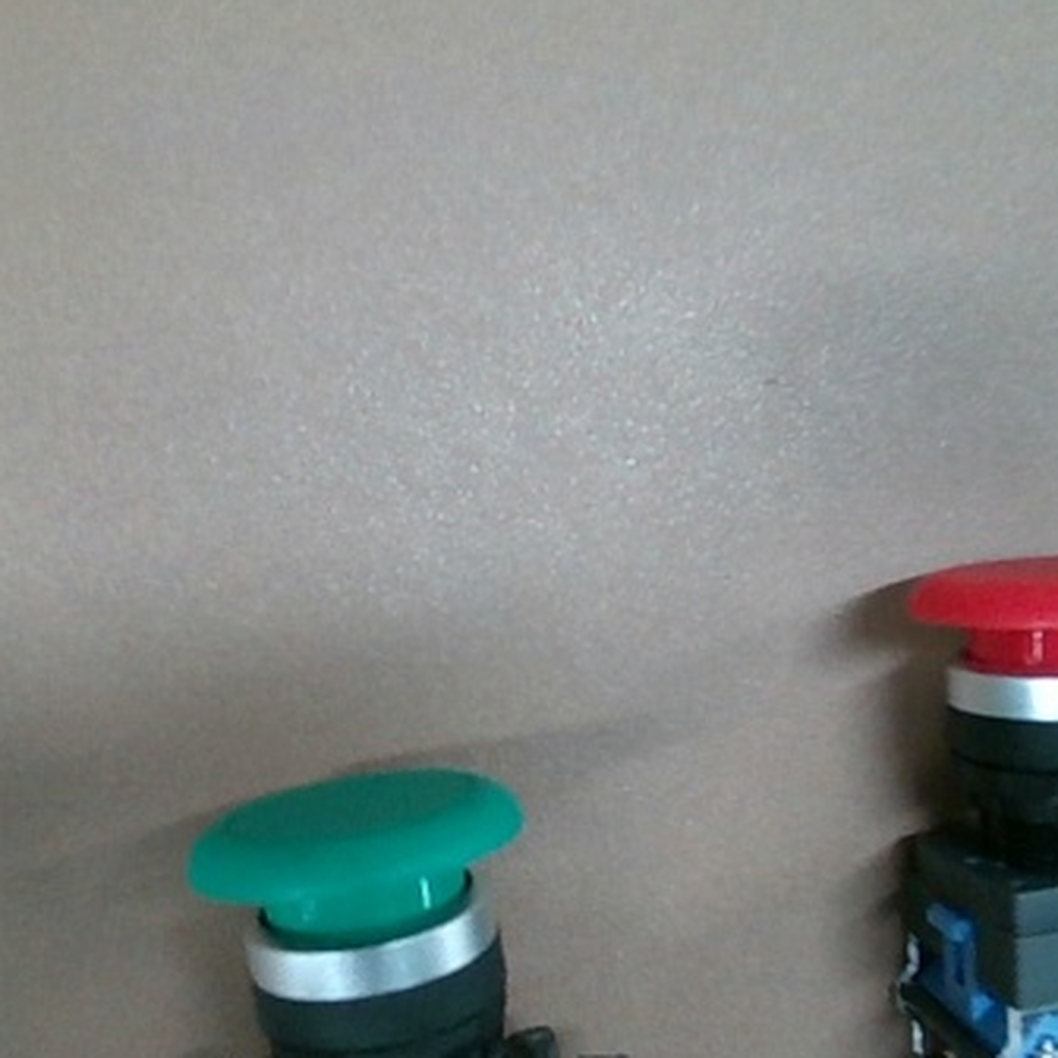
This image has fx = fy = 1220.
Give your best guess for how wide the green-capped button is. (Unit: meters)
0.035
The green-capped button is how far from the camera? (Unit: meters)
0.128
